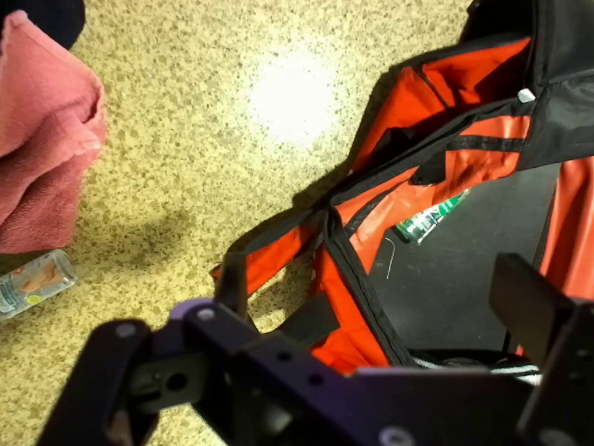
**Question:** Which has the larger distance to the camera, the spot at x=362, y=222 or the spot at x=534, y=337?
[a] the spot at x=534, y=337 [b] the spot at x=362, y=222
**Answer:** b

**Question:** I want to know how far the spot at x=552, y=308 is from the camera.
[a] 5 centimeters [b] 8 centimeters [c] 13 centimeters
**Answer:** c

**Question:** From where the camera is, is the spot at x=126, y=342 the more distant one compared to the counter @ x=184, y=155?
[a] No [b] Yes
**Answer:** a

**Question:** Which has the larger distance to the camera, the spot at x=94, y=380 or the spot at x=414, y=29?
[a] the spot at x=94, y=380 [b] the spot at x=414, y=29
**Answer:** b

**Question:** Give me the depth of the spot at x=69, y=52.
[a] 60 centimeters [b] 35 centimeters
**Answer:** b

